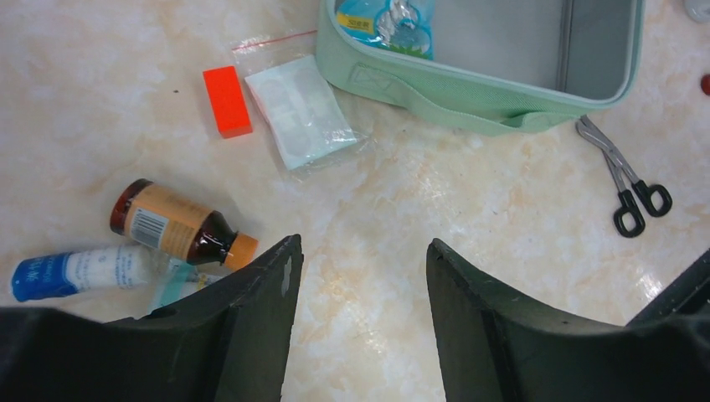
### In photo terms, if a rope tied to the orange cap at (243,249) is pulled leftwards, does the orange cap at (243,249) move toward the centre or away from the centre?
away from the centre

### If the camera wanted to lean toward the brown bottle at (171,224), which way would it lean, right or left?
left

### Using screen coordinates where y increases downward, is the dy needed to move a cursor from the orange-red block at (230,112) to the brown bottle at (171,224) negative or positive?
positive

